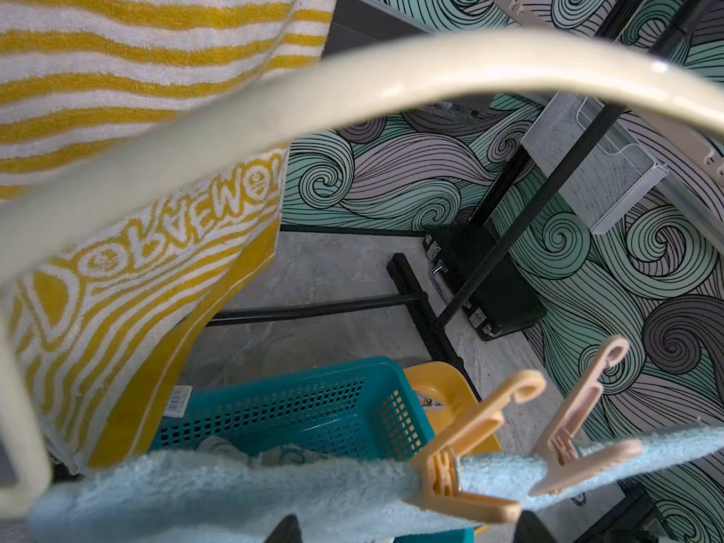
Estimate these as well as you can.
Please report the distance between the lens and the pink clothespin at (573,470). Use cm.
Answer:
The camera is 14.9 cm from the pink clothespin at (573,470).
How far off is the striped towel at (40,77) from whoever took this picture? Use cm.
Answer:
It's 13.8 cm away.
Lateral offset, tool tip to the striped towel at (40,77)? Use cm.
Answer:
14.2 cm left to line up with the striped towel at (40,77).
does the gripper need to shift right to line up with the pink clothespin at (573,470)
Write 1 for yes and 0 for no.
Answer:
1
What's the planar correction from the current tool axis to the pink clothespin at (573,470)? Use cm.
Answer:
To line the gripper up with the pink clothespin at (573,470) in its own frame, it should move 6.8 cm right and 3.1 cm down.
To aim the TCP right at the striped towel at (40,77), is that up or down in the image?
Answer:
Move the hand up.
